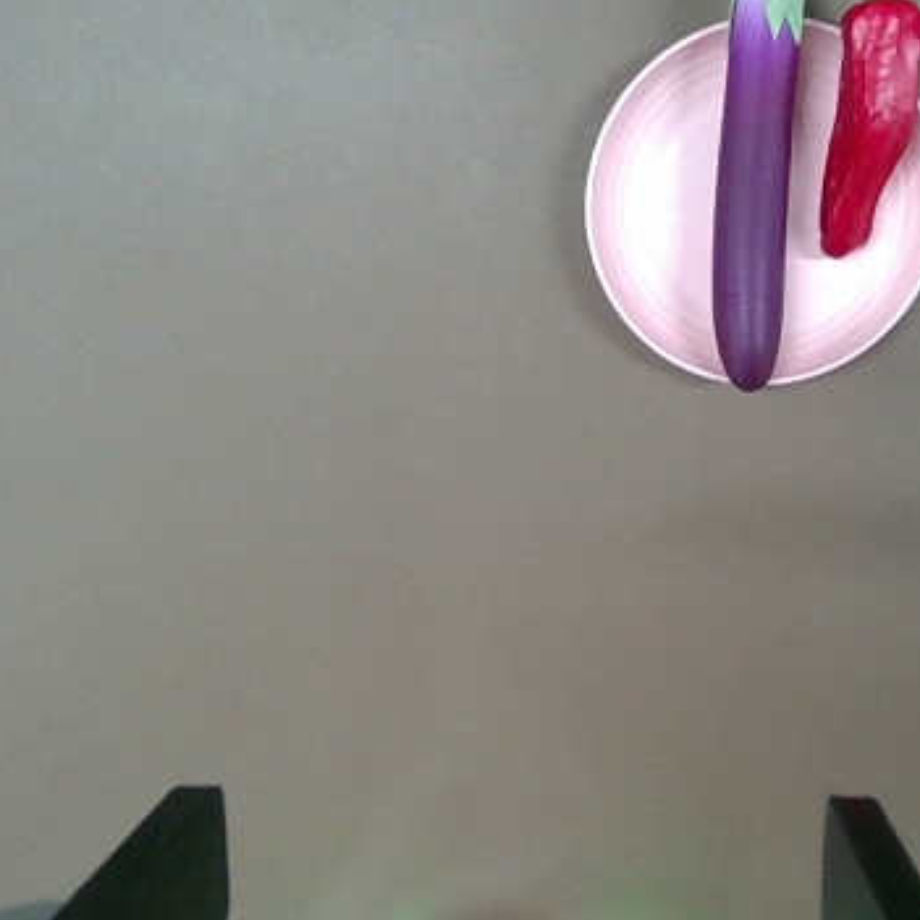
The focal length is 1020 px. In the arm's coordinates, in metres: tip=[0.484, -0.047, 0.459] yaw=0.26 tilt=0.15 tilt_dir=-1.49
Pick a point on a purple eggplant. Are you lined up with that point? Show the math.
Purple eggplant: at (766, 32)
Going straight down, the gripper lands at: (592, 396)
Gap right in the image ≈ 0.090 m
Gap up in the image ≈ 0.192 m
Image right, in the arm's axes = (cos(yaw), sin(yaw)) = (cos(0.26), sin(0.26)) = (0.966, 0.257)
Image up, in the arm's axes = (-sin(yaw), cos(yaw)) = (-0.257, 0.966)
Move = gap right * image right + gap up * image up = 0.090 * (0.966, 0.257) + 0.192 * (-0.257, 0.966) = (0.038, 0.209) m
New position = tip + move = (0.484, -0.047) + (0.038, 0.209) = (0.522, 0.162) m
Distance to move = sqrt(0.038^2 + 0.209^2) = 0.212 m
Lined up (within 0.02 m)? 0.212 >= 0.02, so no
